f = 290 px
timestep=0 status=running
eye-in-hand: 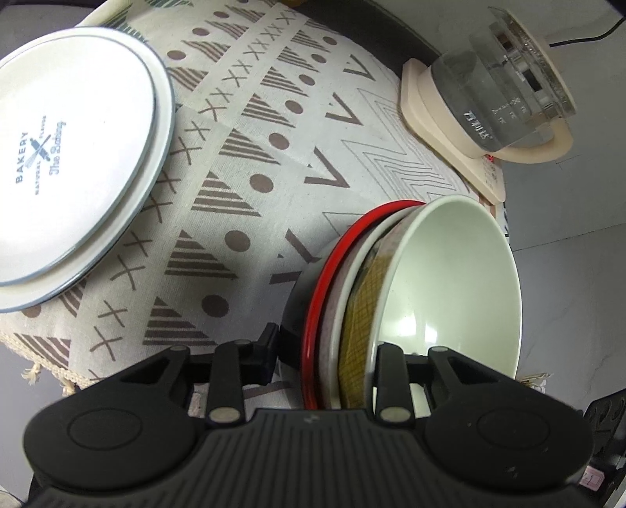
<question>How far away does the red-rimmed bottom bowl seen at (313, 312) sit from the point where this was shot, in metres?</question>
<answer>about 0.111 m</answer>
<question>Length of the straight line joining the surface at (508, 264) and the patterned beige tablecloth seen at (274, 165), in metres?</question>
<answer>about 0.180 m</answer>
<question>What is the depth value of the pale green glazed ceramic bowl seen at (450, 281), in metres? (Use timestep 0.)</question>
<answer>about 0.188 m</answer>
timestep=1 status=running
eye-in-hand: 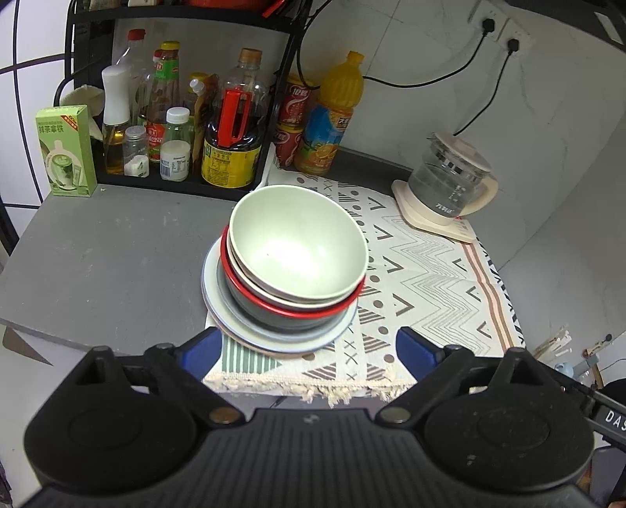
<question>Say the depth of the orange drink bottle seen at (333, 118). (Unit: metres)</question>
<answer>about 0.499 m</answer>
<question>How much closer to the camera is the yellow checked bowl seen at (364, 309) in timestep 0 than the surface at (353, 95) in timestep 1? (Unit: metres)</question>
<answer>0.371 m</answer>
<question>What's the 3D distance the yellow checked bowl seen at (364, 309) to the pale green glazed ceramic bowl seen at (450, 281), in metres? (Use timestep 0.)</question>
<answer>about 0.119 m</answer>
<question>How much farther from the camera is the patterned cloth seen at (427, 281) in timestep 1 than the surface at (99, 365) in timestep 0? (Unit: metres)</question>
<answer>0.370 m</answer>
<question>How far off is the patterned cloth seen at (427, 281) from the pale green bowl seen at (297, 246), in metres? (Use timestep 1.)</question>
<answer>about 0.272 m</answer>
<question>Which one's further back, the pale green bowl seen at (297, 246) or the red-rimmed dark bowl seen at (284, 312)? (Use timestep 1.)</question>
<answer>the pale green bowl</answer>
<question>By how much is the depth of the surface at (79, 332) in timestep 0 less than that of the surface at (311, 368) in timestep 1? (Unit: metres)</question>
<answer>0.208 m</answer>
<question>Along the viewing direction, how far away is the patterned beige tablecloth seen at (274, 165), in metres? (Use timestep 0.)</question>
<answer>about 0.210 m</answer>
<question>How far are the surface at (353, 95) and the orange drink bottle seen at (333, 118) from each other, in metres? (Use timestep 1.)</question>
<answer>about 0.059 m</answer>
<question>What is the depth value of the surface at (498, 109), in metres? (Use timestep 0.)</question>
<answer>about 0.230 m</answer>
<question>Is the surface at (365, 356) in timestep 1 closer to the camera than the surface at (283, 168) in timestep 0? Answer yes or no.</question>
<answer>no</answer>
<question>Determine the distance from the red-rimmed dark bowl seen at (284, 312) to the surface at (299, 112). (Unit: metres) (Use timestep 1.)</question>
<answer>about 0.421 m</answer>
